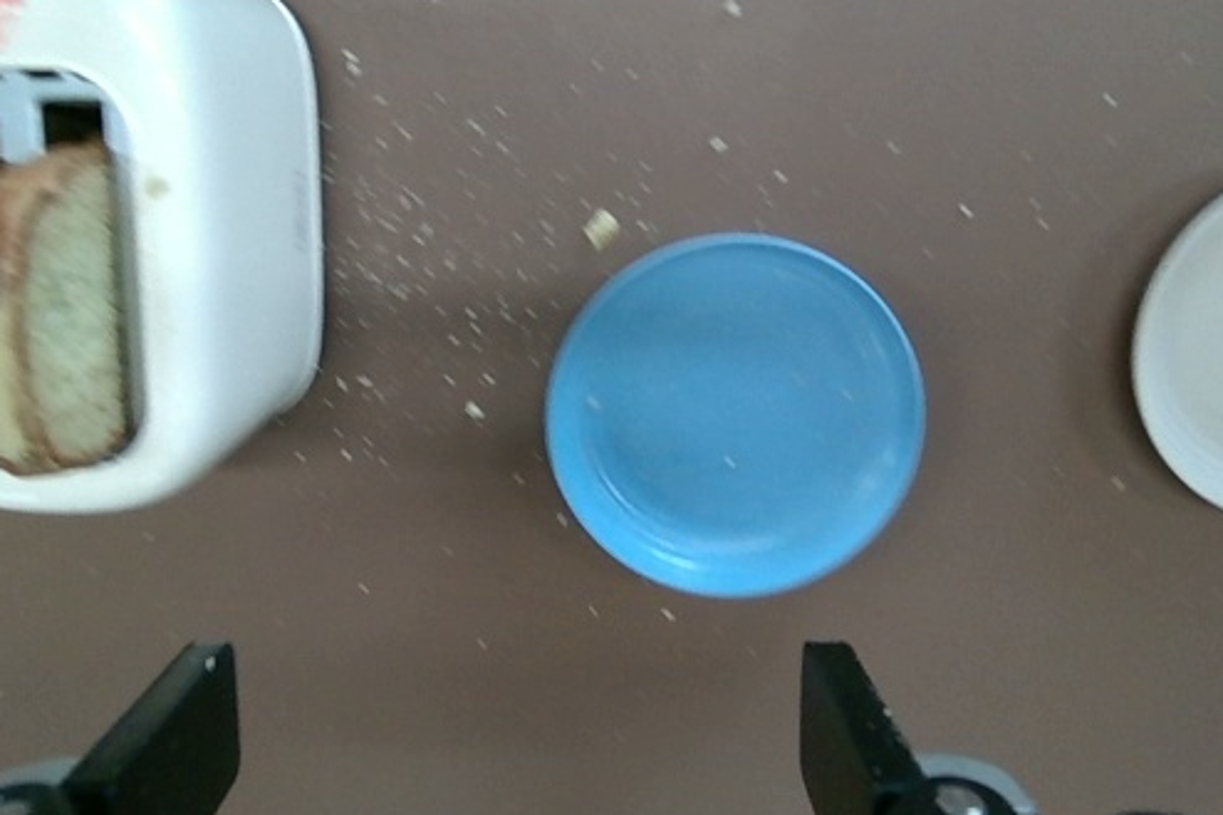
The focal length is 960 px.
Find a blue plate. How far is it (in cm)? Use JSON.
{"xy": [736, 400], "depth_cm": 52.3}
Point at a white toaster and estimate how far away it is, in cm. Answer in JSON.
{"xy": [16, 40], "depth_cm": 33.8}
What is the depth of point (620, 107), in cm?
50.0
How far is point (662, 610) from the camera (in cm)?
55.3
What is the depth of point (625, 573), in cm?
54.9
